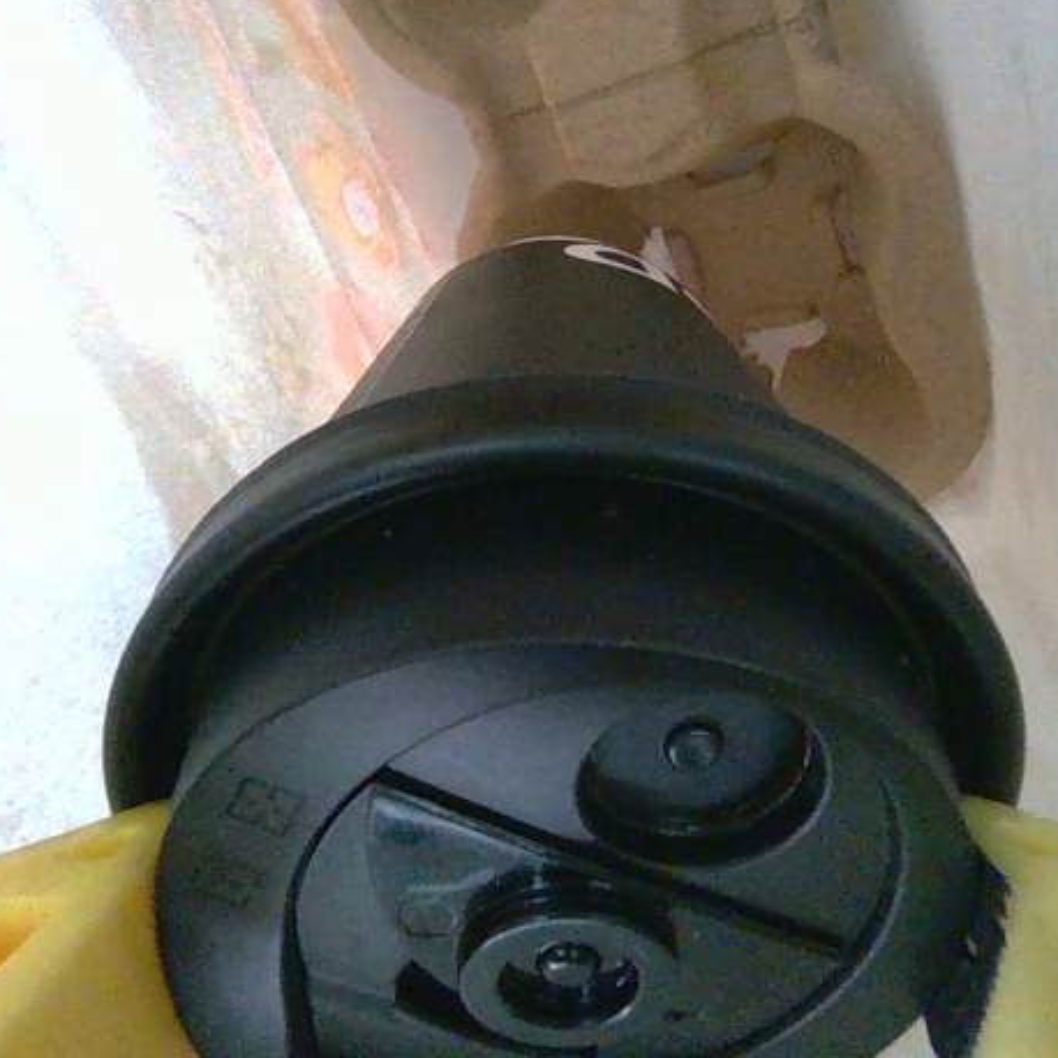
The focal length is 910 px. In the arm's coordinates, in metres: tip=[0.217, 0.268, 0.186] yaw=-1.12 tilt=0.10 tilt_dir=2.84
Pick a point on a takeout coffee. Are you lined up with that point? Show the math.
Takeout coffee: at (562, 645)
Where the gripper would land: (565, 848)
Error right in the image ≈ 0.001 m
Error up in the image ≈ 0.038 m
Image right, in the arm's axes = (cos(yaw), sin(yaw)) = (cos(-1.12), sin(-1.12)) = (0.436, -0.900)
Image up, in the arm's axes = (-sin(yaw), cos(yaw)) = (0.900, 0.436)
Move = error right × image right + error up × image up = 0.001 × (0.436, -0.900) + 0.038 × (0.900, 0.436) = (0.035, 0.016) m
Target = tip + move = (0.217, 0.268) + (0.035, 0.016) = (0.252, 0.284) m
Length of the move = √(0.035² + 0.016²) = 0.038 m
Lined up (within 0.02 m)? 0.038 ≥ 0.02, so no
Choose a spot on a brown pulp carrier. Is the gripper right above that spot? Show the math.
Brown pulp carrier: at (770, 227)
Where the gripper would land: (565, 848)
Error right in the image ≈ 0.037 m
Error up in the image ≈ 0.030 m
Image right, in the arm's axes = (cos(yaw), sin(yaw)) = (cos(-1.12), sin(-1.12)) = (0.436, -0.900)
Image up, in the arm's axes = (-sin(yaw), cos(yaw)) = (0.900, 0.436)
Move = error right × image right + error up × image up = 0.037 × (0.436, -0.900) + 0.030 × (0.900, 0.436) = (0.043, -0.020) m
Target = tip + move = (0.217, 0.268) + (0.043, -0.020) = (0.260, 0.248) m
Length of the move = √(0.043² + (-0.020)²) = 0.047 m
Lined up (within 0.02 m)? 0.047 ≥ 0.02, so no
